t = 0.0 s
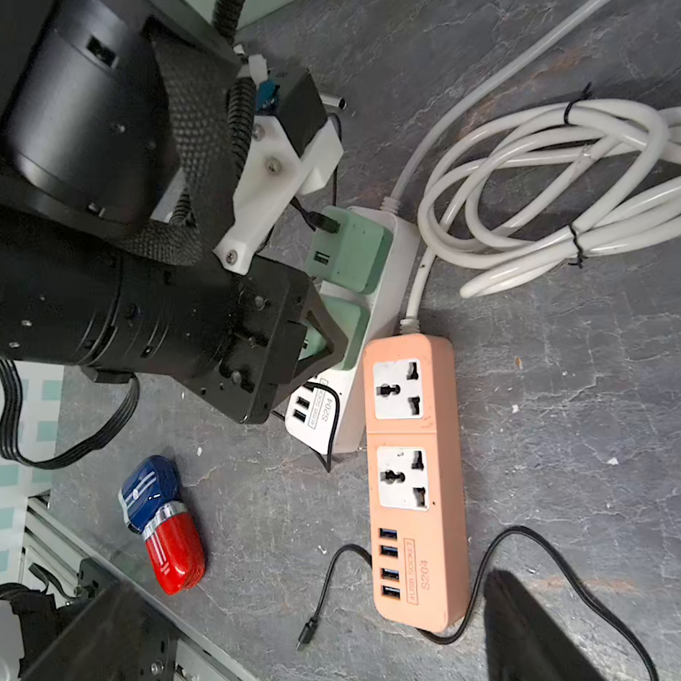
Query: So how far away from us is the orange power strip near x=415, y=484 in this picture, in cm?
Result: 28.5 cm
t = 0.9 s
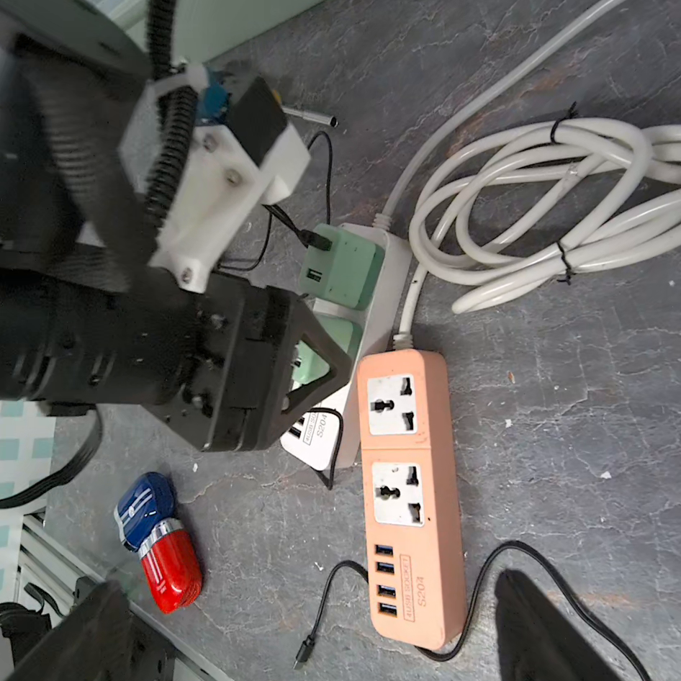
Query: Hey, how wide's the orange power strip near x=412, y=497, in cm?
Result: 5.6 cm
